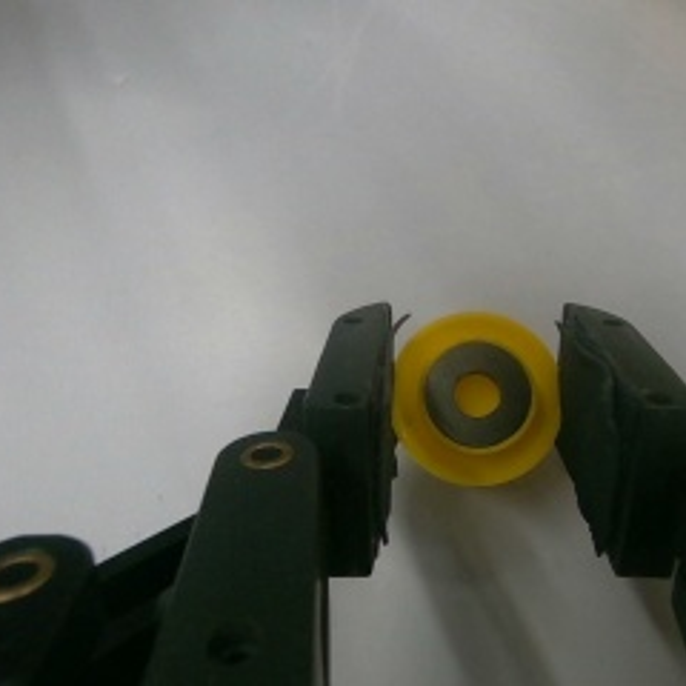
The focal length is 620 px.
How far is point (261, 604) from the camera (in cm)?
4.9
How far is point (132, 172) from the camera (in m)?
0.156
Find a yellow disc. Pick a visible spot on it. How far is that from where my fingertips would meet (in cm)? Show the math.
Where the fingertips would meet: pixel (476, 379), depth ~ 11.2 cm
Yellow disc: pixel (464, 464), depth ~ 9.0 cm
Forward = object depth - fingertip depth = 9.0 - 11.2 = -2.2 cm
Right of the fingertips ~ -0.3 cm
Down from the fingertips ~ 1.1 cm
Distance = sqrt(forward**2 + right**2 + down**2) = sqrt((-2.2)**2 + (-0.3)**2 + 1.1**2) = 2.5 cm
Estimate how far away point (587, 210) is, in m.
0.150
